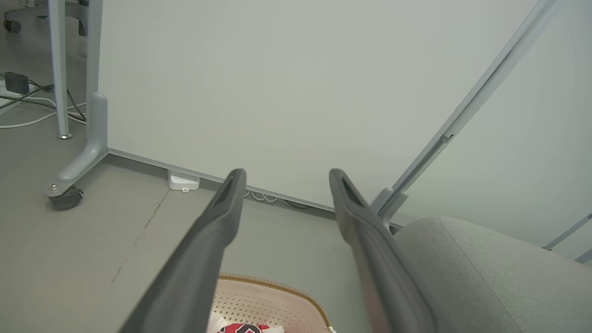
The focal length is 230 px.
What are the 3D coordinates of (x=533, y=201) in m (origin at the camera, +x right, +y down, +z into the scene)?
(1.065, 0.188, 0.961)

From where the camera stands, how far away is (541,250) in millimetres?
617

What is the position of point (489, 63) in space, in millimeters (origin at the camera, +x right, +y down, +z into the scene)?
(544, -269, 612)

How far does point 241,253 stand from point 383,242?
650 millimetres

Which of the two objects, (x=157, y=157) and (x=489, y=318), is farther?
(x=157, y=157)

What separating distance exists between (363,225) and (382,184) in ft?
2.680

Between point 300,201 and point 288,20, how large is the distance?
1.887 feet

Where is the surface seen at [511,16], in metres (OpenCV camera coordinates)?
(0.559, -0.368, 0.548)

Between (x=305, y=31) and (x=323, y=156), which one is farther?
(x=323, y=156)

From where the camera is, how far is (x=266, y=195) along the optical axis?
34.62 inches

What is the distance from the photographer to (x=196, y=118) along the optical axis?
2.053 feet

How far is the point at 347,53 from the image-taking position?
1.868 feet

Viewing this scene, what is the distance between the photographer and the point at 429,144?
750mm

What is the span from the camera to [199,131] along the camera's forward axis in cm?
64.7

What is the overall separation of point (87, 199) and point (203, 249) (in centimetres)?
73.0

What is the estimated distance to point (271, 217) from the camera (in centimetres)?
80.7

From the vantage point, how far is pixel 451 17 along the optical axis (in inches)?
21.36

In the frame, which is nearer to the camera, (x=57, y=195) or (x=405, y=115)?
(x=57, y=195)

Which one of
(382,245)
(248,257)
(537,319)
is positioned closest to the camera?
(382,245)

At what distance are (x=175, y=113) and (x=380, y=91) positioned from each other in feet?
1.862

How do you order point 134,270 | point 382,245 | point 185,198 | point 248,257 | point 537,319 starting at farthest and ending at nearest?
point 185,198 > point 248,257 > point 134,270 > point 537,319 > point 382,245

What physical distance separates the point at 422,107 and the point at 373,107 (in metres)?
0.154

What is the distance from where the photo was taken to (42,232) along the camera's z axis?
47.1 cm
